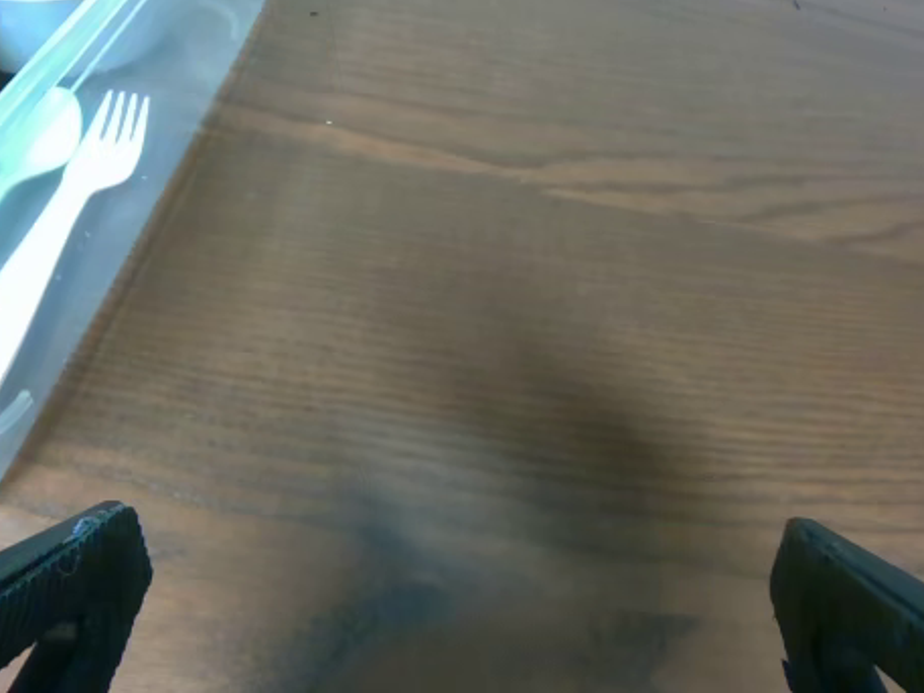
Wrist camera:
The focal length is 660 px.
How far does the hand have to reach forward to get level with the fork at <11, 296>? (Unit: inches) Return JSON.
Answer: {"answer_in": 5.3}
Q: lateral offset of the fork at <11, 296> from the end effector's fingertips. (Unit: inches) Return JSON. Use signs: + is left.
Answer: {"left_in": 6.0}
